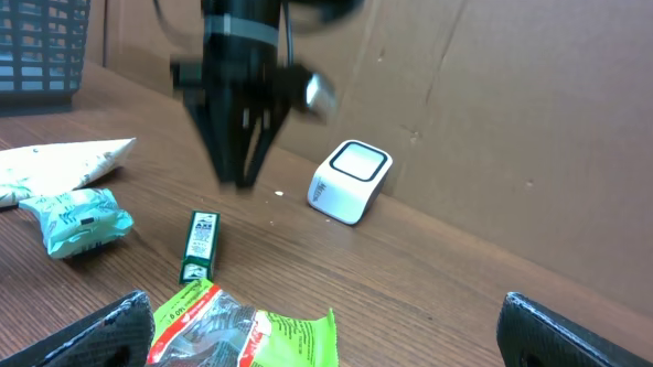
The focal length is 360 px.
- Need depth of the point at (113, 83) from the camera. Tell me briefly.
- Maybe 0.832 metres.
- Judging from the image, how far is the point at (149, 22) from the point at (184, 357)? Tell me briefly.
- I'd say 0.844 metres.
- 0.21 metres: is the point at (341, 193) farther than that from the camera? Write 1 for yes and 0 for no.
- 1
